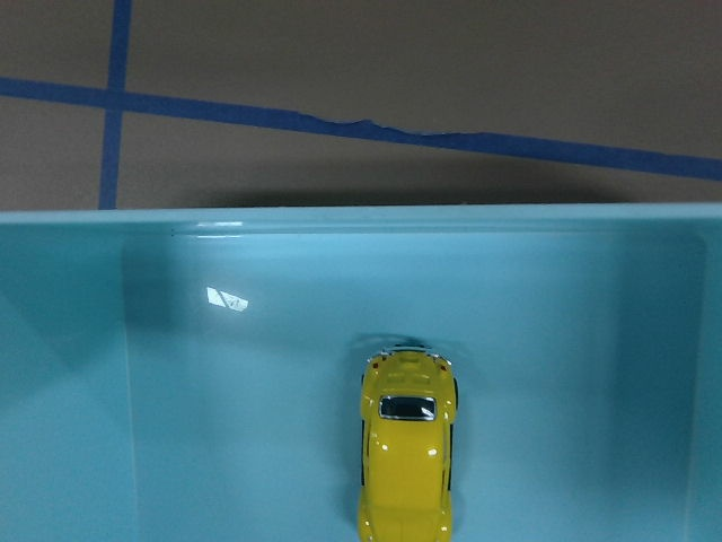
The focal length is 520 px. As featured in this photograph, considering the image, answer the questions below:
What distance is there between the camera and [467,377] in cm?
27.0

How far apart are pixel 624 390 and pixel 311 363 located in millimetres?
161

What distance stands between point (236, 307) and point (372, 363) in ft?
0.272

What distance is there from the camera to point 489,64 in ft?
0.855

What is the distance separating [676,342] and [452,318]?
0.362 ft

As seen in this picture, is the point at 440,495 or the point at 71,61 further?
the point at 71,61

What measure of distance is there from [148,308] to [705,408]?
11.55 inches

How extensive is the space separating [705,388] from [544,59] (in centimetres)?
18.1

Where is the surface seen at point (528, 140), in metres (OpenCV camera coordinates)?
(0.084, -0.065, 0.262)

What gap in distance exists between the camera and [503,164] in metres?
0.264

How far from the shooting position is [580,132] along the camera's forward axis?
258 millimetres

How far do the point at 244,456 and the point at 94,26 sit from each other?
0.251 m

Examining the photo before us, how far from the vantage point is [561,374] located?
26.4cm

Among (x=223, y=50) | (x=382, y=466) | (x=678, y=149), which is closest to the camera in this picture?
(x=382, y=466)

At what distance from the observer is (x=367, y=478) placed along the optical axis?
239 millimetres

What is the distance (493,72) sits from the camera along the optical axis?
261 millimetres

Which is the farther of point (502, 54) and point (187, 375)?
point (187, 375)

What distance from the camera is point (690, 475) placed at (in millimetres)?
263

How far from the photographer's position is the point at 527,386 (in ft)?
0.876

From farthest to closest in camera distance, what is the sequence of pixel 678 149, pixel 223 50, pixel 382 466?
pixel 223 50 → pixel 678 149 → pixel 382 466

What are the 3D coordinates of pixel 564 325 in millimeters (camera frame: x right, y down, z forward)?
(102, 28, 262)

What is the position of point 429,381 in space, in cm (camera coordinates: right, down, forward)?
(3.1, 5.1, 23.6)

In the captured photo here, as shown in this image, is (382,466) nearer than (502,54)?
Yes
